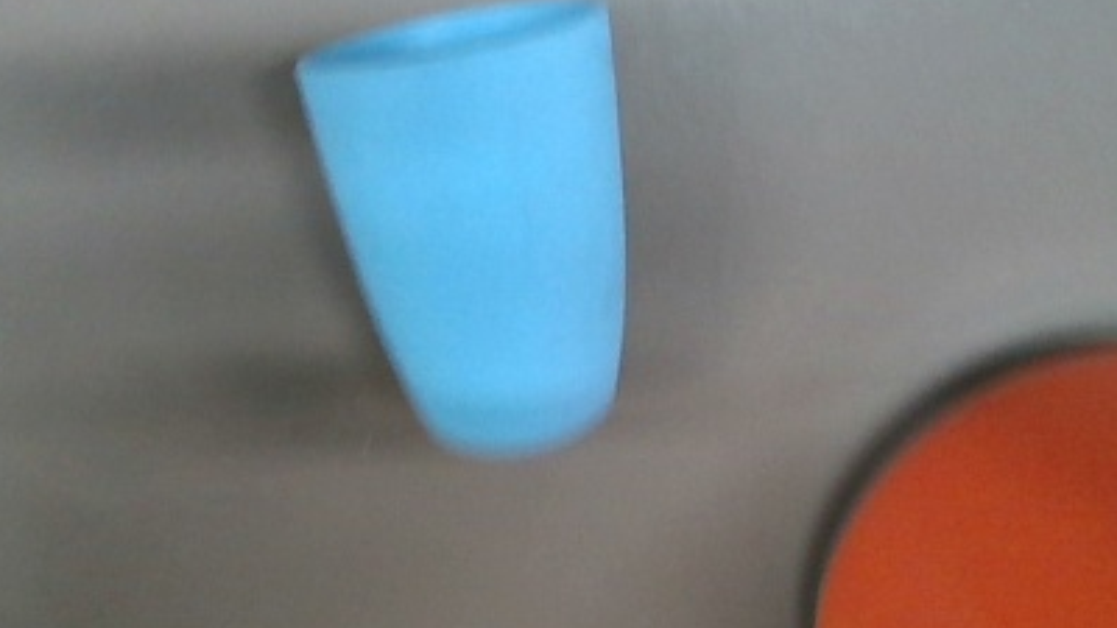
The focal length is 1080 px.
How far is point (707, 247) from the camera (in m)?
0.311
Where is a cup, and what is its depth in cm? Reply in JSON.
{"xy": [462, 124], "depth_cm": 24.3}
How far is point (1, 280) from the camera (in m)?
0.318
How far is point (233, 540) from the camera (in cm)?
33.9
